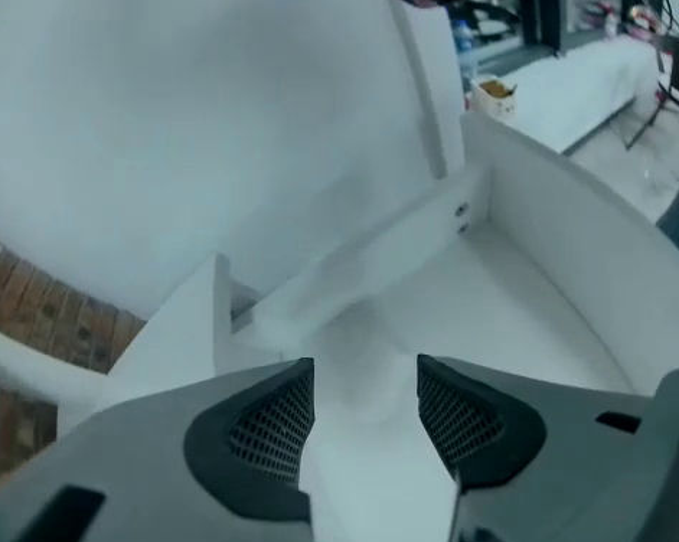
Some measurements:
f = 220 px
(1) Compute the depth of pixel (251,228) in camera coordinates.
Solution: roughly 50.6 centimetres
(2) Check whether the distance from the camera to pixel (203,85) is below 10 centimetres. True or false?
Solution: false
(3) If I drew a straight line from pixel (251,228) to pixel (365,140), how long would it be?
Solution: roughly 33.4 centimetres
(4) How far is pixel (312,211) to pixel (203,85)?
Solution: roughly 34.5 centimetres
(5) What's the range from the camera to pixel (312,211)?
Solution: roughly 52.1 centimetres
(6) Can you tell if pixel (240,134) is closer to the camera than pixel (365,140)? True or false?
Solution: true
(7) pixel (495,105) vs pixel (175,185), which is further away
Solution: pixel (495,105)
(8) Pixel (175,185) and pixel (240,134): distance?
Solution: roughly 17.0 centimetres
